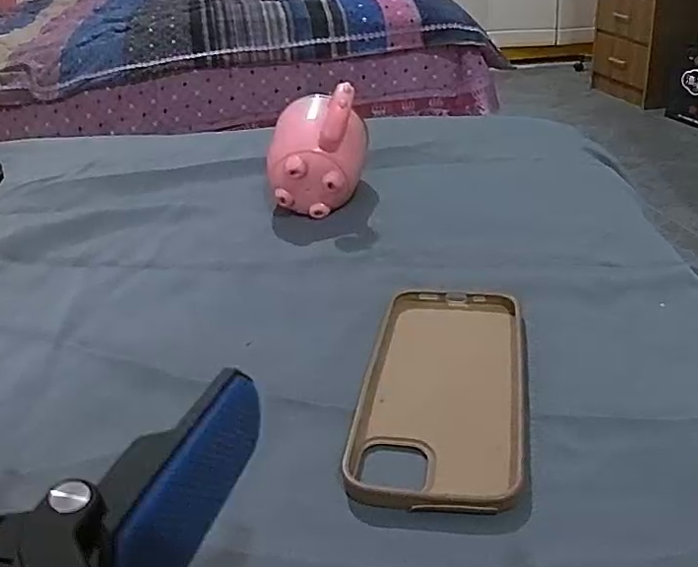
Query: Checking: how far is the spot at (285, 228) from my camera right now, in cm?
Result: 44.9
Query: Distance between the spot at (100, 1) and the spot at (285, 228) please
Measure in cm.
Result: 191.0
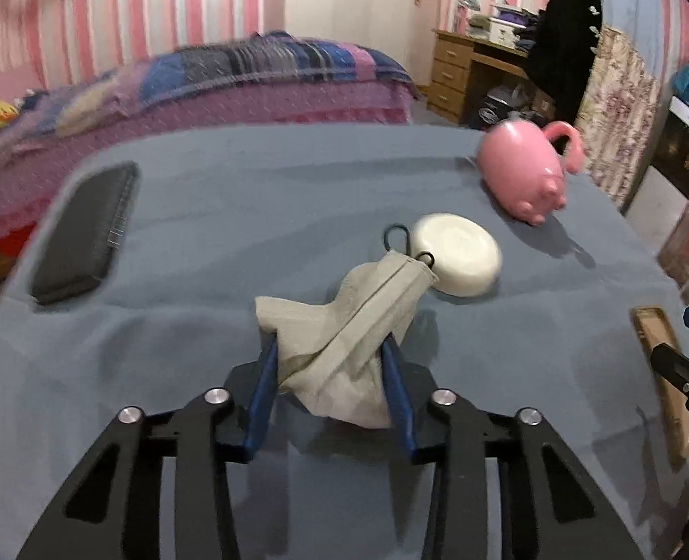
Query: Checking: how far is the spot at (200, 116) from my camera right now, in cm?
Result: 76.1
Query: Distance between the spot at (133, 248) and the spot at (119, 110) please
Measure in cm.
Result: 83.5
